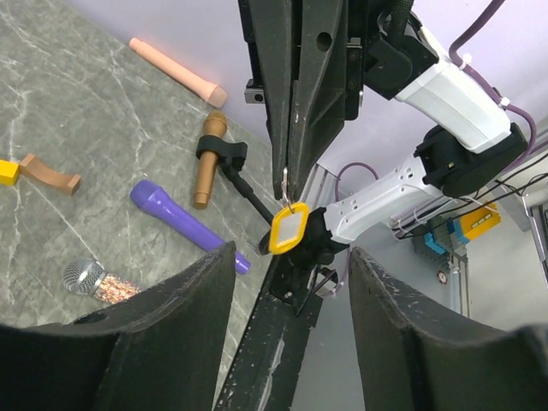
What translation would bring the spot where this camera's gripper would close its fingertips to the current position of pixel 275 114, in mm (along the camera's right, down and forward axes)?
(-6, -66, 44)

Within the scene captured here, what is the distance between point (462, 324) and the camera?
7.0cm

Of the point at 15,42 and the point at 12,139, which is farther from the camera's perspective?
the point at 15,42

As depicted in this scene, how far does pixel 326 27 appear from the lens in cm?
18.4

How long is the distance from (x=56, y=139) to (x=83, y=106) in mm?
91

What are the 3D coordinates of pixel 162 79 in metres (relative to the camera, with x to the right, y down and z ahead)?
(-0.241, -0.275, 0.829)

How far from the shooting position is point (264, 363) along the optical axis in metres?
0.612

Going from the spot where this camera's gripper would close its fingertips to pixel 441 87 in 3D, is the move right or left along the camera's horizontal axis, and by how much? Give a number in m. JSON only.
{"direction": "right", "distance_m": 0.161}

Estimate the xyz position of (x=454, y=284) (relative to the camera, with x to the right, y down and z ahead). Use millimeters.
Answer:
(502, 220, 984)

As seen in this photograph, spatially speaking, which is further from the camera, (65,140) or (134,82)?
(134,82)

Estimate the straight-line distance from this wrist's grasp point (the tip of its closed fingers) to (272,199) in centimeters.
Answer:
66.4

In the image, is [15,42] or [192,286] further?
[15,42]

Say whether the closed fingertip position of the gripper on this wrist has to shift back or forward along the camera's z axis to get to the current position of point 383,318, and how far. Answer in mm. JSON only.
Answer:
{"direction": "back", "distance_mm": 70}

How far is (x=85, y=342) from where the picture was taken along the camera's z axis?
51 mm

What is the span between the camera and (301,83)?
0.621ft

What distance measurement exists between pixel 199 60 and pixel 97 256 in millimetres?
487

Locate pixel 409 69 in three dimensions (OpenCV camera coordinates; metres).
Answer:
(0.118, -0.117, 0.310)

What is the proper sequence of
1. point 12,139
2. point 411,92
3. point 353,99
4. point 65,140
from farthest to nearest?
point 65,140 → point 12,139 → point 411,92 → point 353,99

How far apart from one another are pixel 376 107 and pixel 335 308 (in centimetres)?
43.4

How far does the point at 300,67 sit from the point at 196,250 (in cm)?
51.6

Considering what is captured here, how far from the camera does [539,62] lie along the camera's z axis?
0.645m

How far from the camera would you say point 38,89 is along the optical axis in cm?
66.9

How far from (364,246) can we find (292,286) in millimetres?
261

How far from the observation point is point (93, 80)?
29.02 inches

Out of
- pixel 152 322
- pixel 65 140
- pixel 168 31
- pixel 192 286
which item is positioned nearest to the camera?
pixel 152 322

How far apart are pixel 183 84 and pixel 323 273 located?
0.522m

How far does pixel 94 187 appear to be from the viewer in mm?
628
